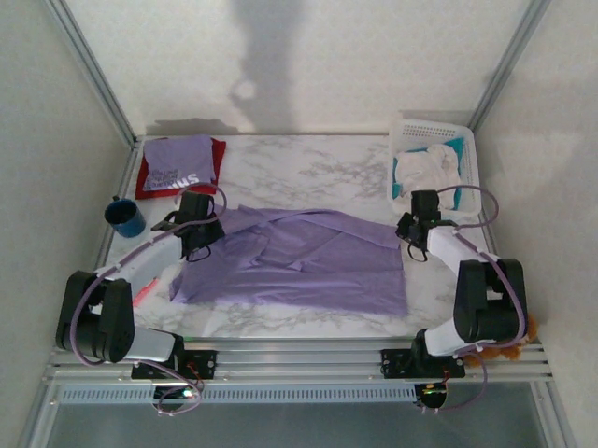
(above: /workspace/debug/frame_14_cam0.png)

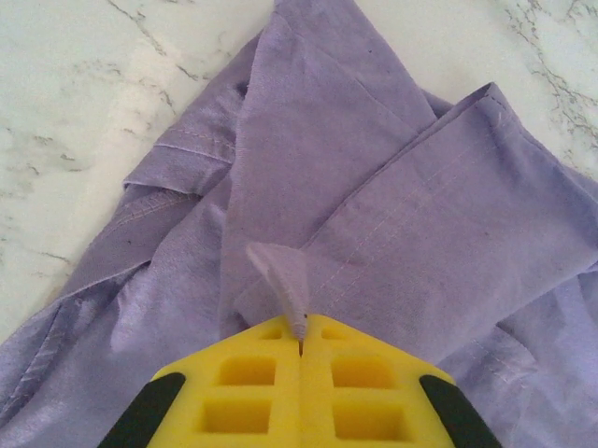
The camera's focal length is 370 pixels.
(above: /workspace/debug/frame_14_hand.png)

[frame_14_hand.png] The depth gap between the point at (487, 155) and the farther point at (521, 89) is 0.028 metres.
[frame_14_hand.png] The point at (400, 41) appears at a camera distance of 0.174 metres.
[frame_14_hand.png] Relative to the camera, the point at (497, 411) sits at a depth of 0.180 metres.
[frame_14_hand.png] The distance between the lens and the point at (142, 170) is 0.134 metres.
